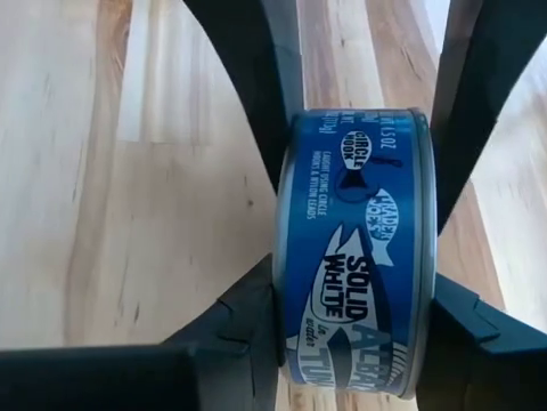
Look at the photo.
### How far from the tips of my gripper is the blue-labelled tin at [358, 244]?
0.034 m from the fingertips.

